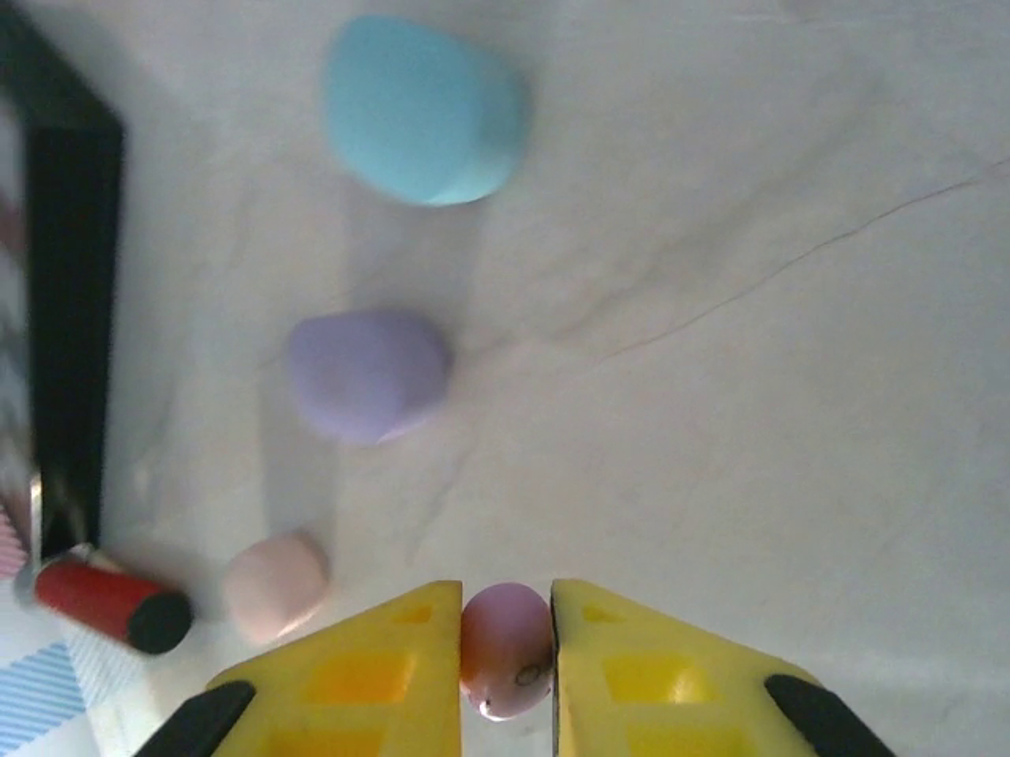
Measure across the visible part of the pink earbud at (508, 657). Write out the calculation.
True span ≈ 1.9 cm
Edge pixels: (508, 582), (508, 718)
Span in pixels = 718 - 582 = 136 px
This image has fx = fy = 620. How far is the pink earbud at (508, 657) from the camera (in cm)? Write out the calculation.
Depth = focal length × true span / span in pixels = 620 × 1.9 / 136 = 8.7 cm
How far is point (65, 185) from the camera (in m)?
0.30
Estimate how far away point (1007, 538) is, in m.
0.11
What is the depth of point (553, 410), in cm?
17.4
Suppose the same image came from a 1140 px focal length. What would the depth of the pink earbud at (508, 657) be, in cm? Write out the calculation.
Depth = focal length × true span / span in pixels = 1140 × 1.9 / 136 = 15.9 cm
